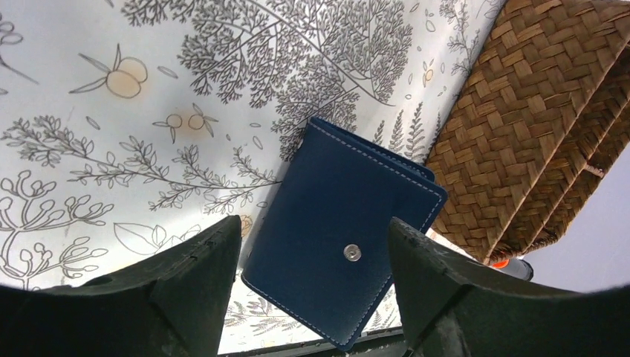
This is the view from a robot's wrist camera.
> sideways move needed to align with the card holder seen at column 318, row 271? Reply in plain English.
I'd say 3 mm right.
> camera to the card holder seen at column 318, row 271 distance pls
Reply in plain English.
Approximately 174 mm.
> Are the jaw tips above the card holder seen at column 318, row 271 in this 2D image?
Yes.
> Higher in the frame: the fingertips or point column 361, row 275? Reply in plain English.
In the frame, the fingertips appear higher than point column 361, row 275.
